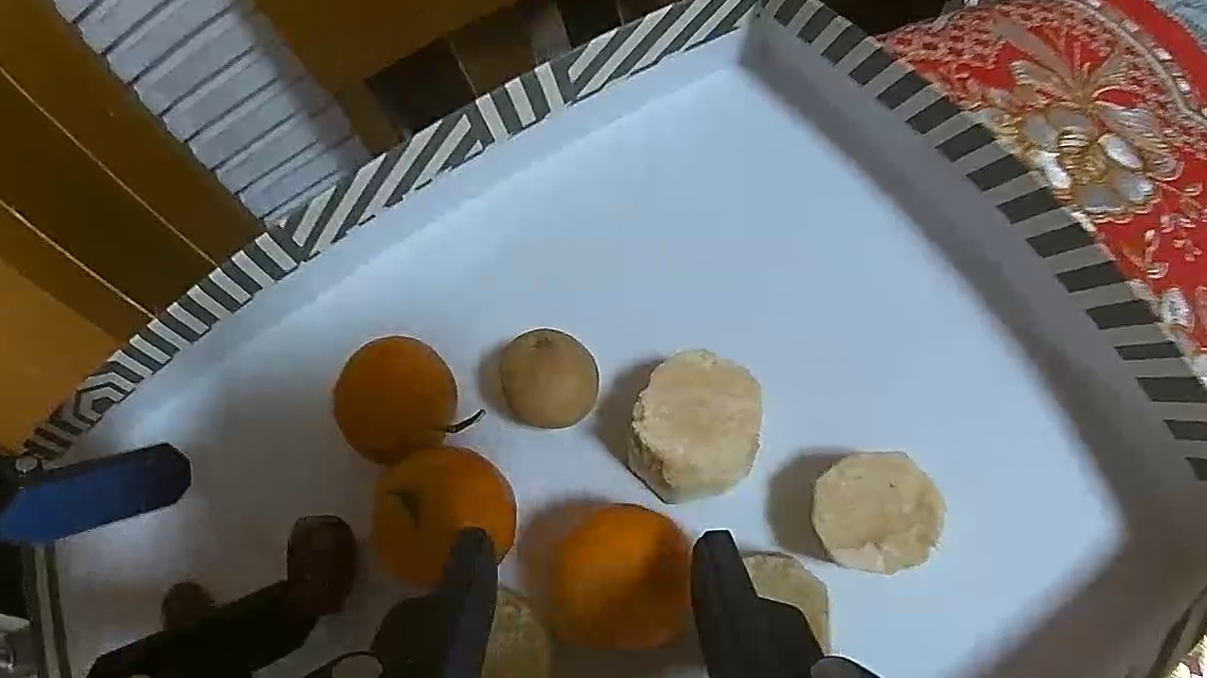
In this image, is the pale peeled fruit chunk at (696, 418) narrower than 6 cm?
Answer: yes
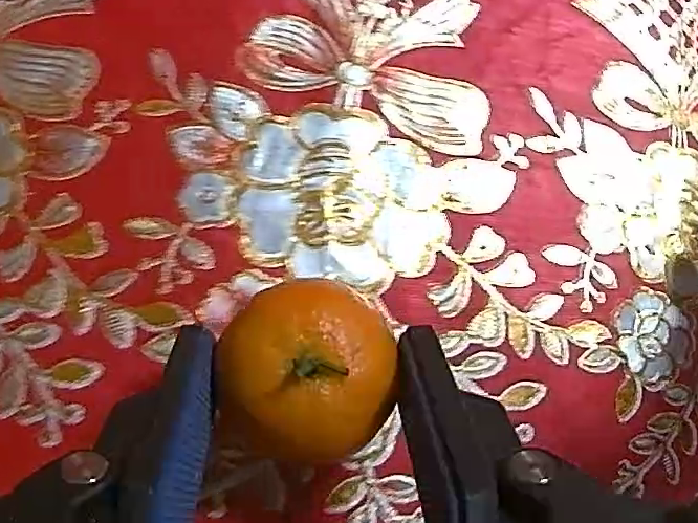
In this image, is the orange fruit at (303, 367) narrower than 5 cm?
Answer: yes
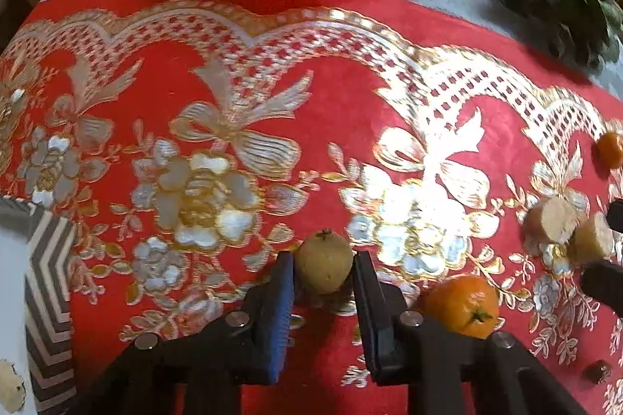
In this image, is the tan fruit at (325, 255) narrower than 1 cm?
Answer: no
